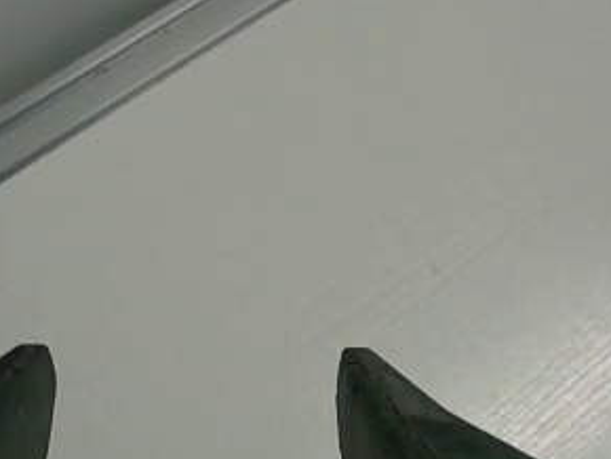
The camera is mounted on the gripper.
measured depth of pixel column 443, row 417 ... 11 cm
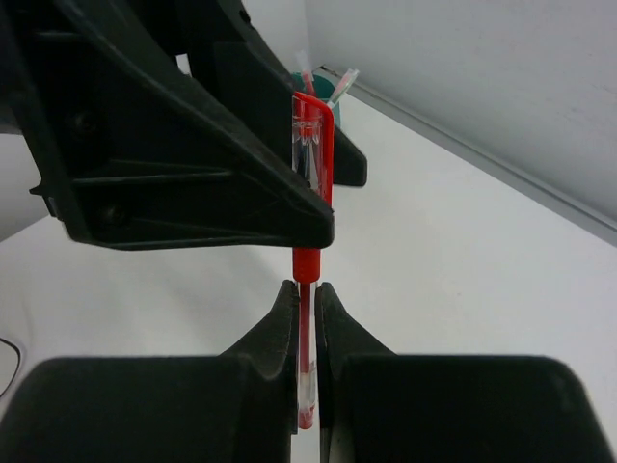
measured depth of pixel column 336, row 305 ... 12 cm
